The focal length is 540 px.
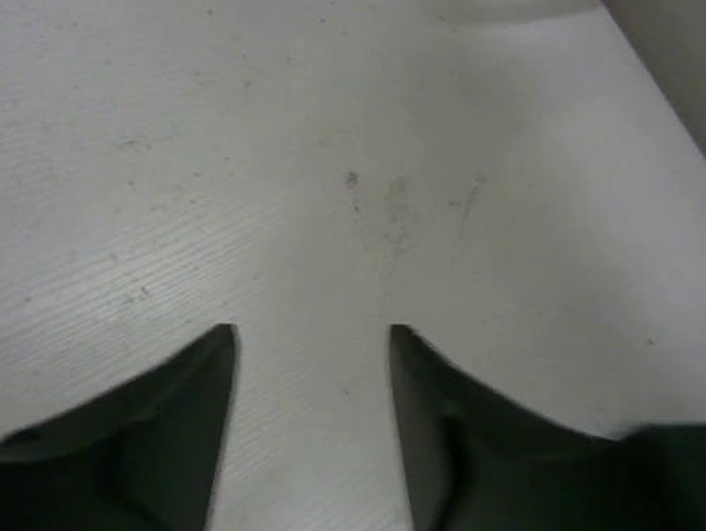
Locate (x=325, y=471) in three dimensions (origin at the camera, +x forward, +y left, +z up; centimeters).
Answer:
(23.7, 1.2, -9.1)

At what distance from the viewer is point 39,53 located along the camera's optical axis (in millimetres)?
238

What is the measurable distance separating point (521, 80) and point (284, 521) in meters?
0.35

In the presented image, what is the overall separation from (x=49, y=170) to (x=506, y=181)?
0.27m

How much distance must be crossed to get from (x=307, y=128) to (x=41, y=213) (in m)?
0.14

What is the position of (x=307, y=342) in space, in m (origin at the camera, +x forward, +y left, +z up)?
(0.254, 0.022, -0.036)

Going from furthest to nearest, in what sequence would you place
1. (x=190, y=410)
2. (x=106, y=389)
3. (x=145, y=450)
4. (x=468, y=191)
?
(x=468, y=191) → (x=106, y=389) → (x=190, y=410) → (x=145, y=450)

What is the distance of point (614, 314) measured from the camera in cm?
37.4

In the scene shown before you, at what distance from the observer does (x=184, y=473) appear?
0.313ft

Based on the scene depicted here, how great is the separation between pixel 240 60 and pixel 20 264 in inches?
6.16

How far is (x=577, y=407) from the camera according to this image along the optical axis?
32.6cm

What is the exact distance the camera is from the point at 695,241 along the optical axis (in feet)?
1.51

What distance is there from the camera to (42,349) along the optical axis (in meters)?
0.20

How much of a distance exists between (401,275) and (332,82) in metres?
0.12

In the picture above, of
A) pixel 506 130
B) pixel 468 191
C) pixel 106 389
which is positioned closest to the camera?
pixel 106 389

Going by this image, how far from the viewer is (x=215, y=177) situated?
0.26m

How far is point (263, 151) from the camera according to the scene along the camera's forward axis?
10.99 inches

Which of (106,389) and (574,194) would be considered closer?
(106,389)

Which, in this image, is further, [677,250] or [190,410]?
[677,250]

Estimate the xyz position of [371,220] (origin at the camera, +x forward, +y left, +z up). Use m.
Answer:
(0.298, -0.010, 0.024)

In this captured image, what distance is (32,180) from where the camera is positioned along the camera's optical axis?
21.8cm

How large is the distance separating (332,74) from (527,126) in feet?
0.52
